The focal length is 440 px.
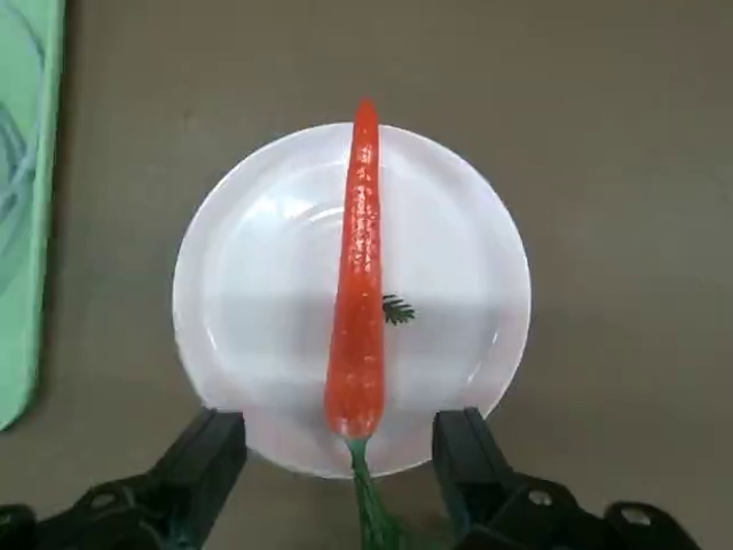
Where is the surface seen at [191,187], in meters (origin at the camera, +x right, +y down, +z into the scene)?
(-0.095, -0.049, 0.235)

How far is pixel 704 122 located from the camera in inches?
9.84

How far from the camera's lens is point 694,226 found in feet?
0.83

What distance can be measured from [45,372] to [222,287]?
0.11 meters

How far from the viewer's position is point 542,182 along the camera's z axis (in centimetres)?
24.6

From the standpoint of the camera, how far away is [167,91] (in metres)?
0.23

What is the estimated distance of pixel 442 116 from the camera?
0.791 ft

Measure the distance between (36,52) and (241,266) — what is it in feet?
0.50

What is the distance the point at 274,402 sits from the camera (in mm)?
235

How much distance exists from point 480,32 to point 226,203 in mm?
165

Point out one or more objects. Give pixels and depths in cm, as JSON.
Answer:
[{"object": "round pale pink plate", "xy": [457, 245], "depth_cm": 23.9}, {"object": "loose leaf sprig", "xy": [397, 311], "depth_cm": 24.0}]

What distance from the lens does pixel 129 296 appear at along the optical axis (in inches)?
9.29

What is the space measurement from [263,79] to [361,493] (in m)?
0.23

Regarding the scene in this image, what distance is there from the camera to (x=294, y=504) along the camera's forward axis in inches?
9.67

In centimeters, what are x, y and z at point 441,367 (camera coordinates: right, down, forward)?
(3.9, 4.8, 24.2)
